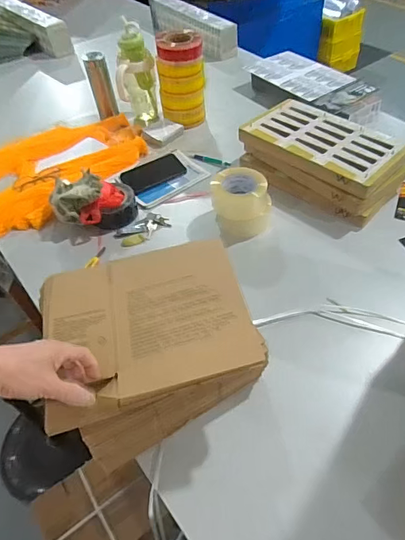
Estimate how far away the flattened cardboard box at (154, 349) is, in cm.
56.8
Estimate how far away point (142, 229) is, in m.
0.927
